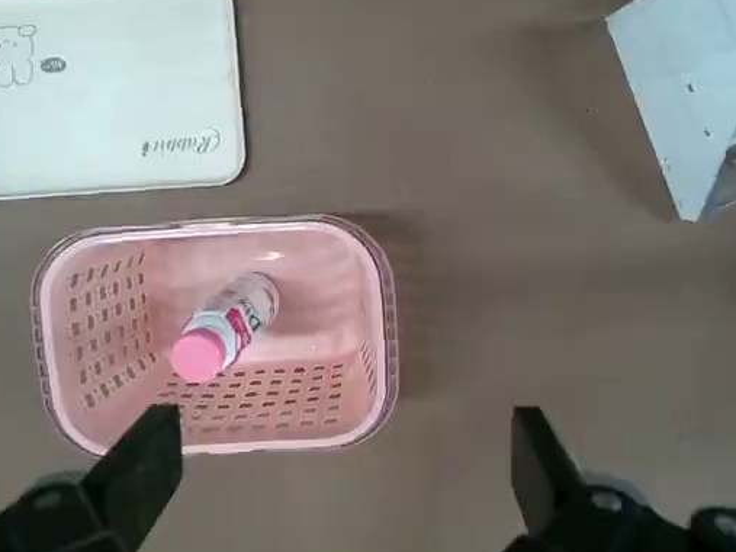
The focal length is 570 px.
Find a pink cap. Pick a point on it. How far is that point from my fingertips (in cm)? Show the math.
Where the fingertips would meet: at (350, 414), depth ≈ 15.6 cm
Pink cap: at (198, 355), depth ≈ 43.5 cm
Ahead = object depth − fingertip depth = 43.5 − 15.6 = 27.9 cm
Right of the fingertips ≈ -13.3 cm
Down from the fingertips ≈ 4.5 cm
Distance = √(ahead² + right² + down²) = √(27.9² + (-13.3)² + 4.5²) = 31.2 cm
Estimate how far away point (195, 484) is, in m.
0.661
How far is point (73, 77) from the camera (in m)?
0.606
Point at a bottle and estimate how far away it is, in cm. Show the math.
Location: (240, 311)
Opposite edges: (201, 306), (244, 346)
Size in the image = √((244 − 201)² + (346 − 306)²) = 59 px
Actual size ≈ 5.0 cm
Distance from the camera = focal length × actual size / size in the image = 570 × 5.0 / 59 = 48.3 cm
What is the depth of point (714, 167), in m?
0.520
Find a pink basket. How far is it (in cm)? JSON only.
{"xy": [118, 292], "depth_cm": 56.3}
